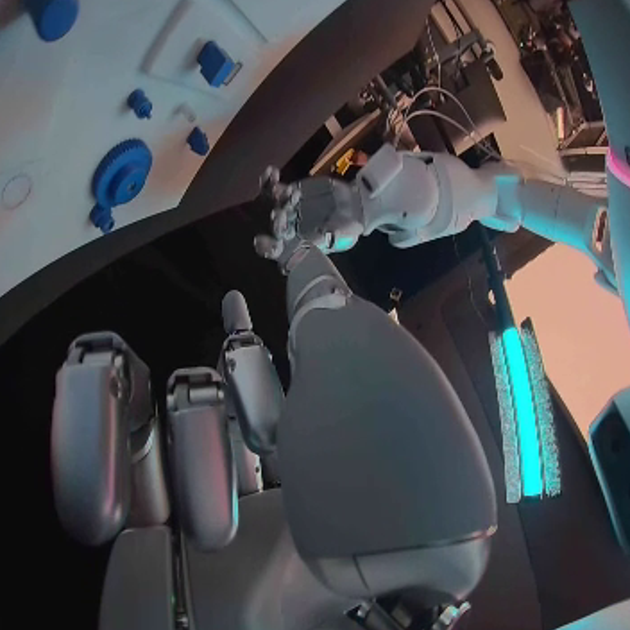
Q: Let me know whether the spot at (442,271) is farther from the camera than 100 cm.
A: yes
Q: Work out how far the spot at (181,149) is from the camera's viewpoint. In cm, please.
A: 23.2 cm
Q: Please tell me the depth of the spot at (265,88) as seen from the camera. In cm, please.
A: 26.8 cm
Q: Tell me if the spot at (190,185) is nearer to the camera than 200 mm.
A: no
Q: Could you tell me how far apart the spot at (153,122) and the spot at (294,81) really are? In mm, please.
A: 227 mm
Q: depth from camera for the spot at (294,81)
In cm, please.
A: 30.1 cm
